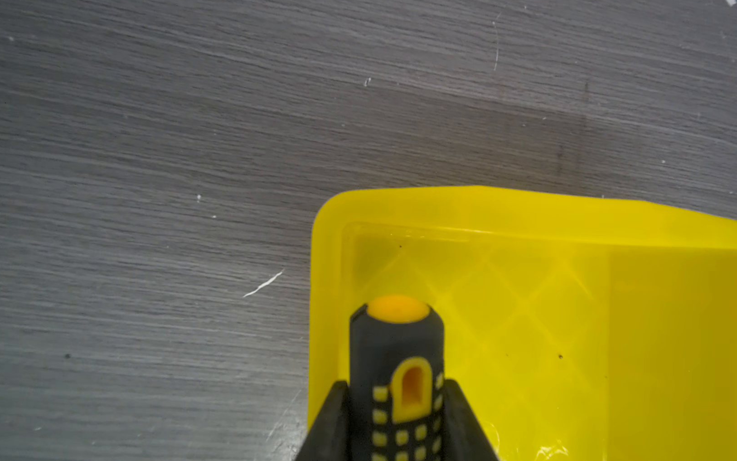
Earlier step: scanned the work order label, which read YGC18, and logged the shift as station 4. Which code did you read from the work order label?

The work order label read YGC18.

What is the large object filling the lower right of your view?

A yellow plastic tray or bin

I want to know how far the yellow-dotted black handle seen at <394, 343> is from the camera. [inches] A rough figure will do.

3 inches

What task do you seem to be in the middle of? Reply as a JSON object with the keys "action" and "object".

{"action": "holding over or moving into or out of a container", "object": "black item with yellow markings"}

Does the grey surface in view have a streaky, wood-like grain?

Yes, it does.

